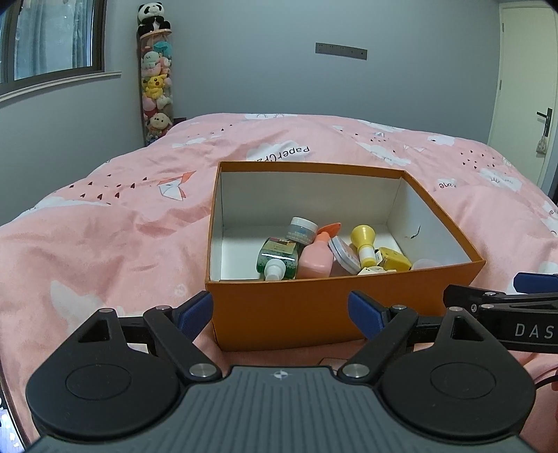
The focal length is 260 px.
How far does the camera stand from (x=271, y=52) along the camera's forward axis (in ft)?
5.58

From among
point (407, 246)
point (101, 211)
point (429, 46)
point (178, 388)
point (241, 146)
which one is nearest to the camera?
point (178, 388)

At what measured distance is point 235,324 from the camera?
0.700 feet

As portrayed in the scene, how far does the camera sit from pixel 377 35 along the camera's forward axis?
156.1 centimetres

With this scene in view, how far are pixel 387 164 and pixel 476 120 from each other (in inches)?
86.32

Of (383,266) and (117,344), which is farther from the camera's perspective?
(383,266)

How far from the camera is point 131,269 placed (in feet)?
0.92

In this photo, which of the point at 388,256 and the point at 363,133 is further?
the point at 363,133

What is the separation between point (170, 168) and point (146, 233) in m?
0.30

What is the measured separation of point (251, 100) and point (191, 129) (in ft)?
3.85

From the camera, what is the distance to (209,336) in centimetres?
23.9

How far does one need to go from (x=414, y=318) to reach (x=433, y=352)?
2.6 cm

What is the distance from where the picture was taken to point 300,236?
13.95 inches

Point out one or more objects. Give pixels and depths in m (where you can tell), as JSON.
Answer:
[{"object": "black handle", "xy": [548, 119]}, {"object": "small grey-lidded jar", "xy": [302, 230], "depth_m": 0.356}, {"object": "dark-framed window", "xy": [52, 38]}, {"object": "white cap", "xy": [277, 263], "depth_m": 0.284}]

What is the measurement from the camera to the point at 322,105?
192.3 centimetres

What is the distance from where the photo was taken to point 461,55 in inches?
59.67

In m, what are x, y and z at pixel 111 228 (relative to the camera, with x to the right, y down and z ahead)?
(-0.229, -0.005, 0.300)

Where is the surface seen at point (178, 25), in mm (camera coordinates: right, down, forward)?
(-848, -1710, 1519)
